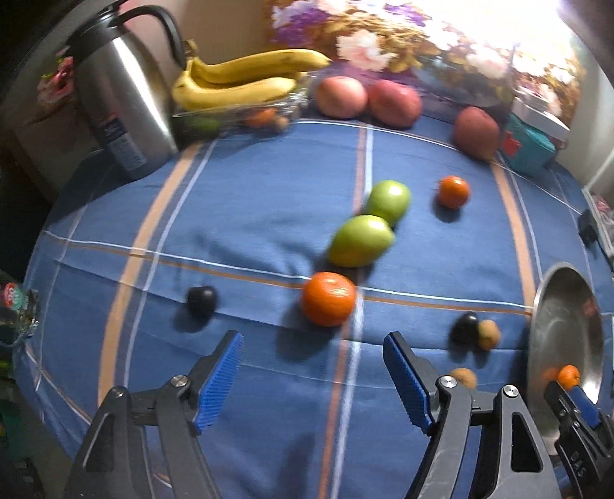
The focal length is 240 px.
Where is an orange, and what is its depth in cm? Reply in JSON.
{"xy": [329, 298], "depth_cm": 15.2}
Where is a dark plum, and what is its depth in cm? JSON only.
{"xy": [202, 301], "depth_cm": 16.4}
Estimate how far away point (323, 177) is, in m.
0.23
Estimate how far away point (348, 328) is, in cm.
17.2
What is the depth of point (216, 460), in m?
0.13
